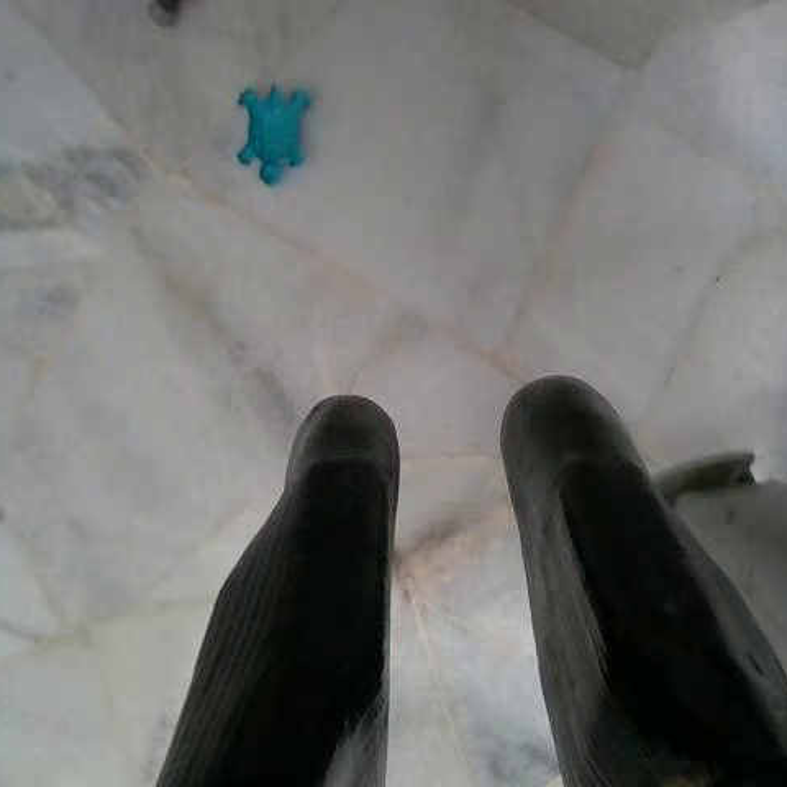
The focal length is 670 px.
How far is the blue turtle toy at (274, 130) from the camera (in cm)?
62.2
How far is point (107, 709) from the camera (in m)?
0.723
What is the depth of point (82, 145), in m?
0.686
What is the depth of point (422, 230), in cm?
63.0
